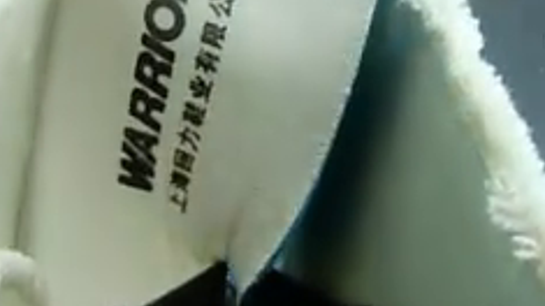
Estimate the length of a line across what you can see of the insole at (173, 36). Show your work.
True span ≈ 5.9 cm
Opposite edges: (54, 7), (351, 81)
Span in the image = √((351 - 54)² + (81 - 7)²) = 306 px
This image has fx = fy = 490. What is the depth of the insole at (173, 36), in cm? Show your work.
Distance = focal length × true span / span in the image = 490 × 5.9 / 306 = 9.4 cm
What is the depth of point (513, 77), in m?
0.128
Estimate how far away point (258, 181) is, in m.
0.096
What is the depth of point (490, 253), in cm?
6.2
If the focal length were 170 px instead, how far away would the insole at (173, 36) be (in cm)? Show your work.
Distance = focal length × true span / span in the image = 170 × 5.9 / 306 = 3.3 cm
